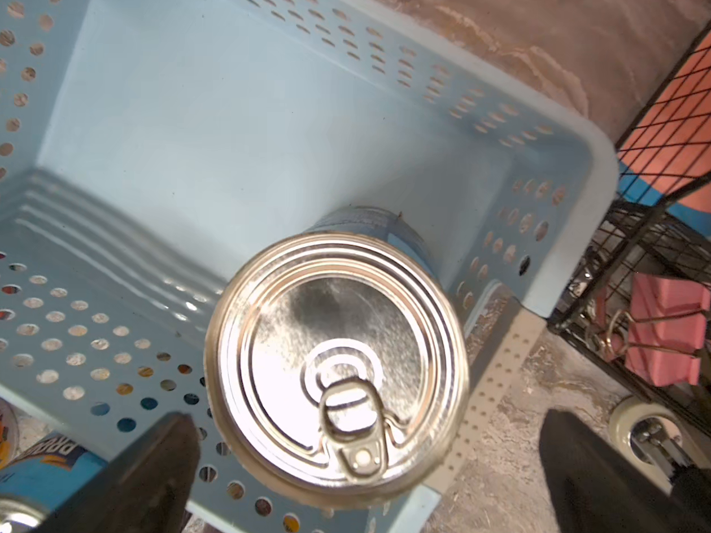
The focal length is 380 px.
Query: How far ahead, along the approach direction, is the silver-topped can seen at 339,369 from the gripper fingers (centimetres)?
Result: 2.9 cm
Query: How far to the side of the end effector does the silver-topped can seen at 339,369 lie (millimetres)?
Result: Left by 12 mm
